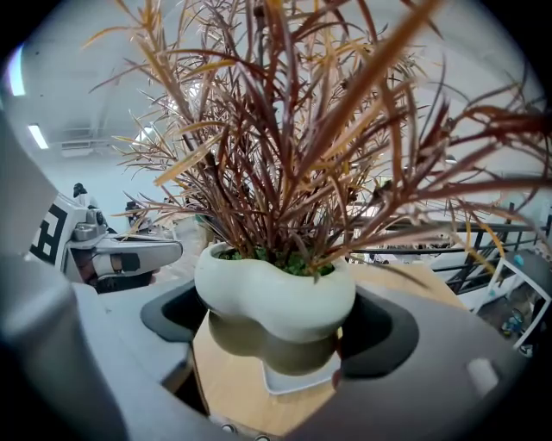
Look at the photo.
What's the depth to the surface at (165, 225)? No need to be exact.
about 254 cm

